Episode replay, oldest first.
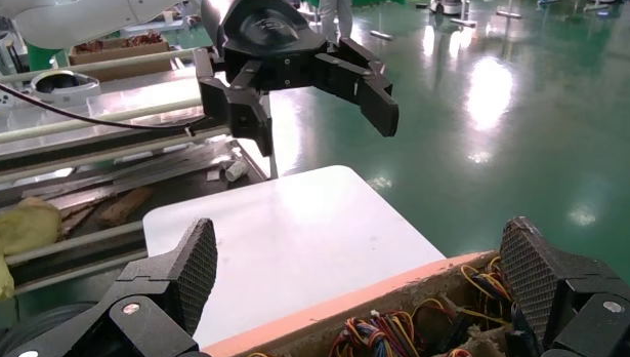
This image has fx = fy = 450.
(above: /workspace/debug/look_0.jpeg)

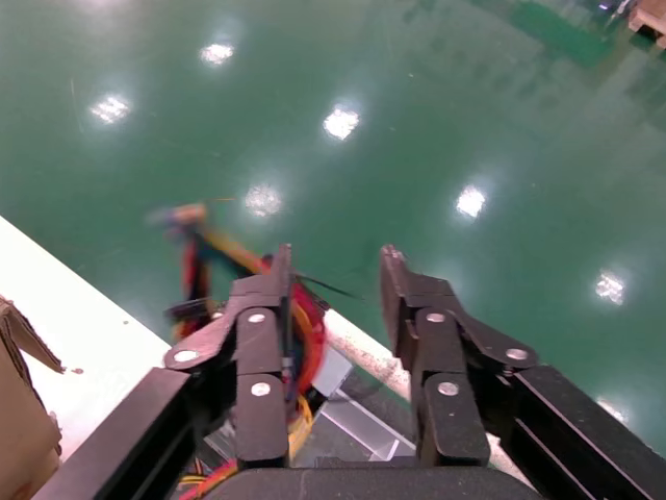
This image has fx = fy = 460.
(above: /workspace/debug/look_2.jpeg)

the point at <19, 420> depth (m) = 0.255
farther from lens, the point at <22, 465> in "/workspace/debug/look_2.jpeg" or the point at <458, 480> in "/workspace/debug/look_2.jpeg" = point at <22, 465> in "/workspace/debug/look_2.jpeg"
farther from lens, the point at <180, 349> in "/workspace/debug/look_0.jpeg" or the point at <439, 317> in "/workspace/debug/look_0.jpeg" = point at <439, 317> in "/workspace/debug/look_0.jpeg"
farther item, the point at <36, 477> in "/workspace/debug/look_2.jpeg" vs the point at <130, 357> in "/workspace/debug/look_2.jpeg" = point at <130, 357> in "/workspace/debug/look_2.jpeg"
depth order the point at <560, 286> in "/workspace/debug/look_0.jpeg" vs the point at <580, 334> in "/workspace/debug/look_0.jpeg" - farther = point at <560, 286> in "/workspace/debug/look_0.jpeg"
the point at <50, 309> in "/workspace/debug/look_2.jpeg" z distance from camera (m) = 0.503
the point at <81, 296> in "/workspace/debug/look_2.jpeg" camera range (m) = 0.527
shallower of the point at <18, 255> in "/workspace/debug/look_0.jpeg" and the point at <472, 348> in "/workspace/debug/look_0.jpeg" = point at <472, 348> in "/workspace/debug/look_0.jpeg"
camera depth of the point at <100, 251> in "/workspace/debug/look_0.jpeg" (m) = 1.501
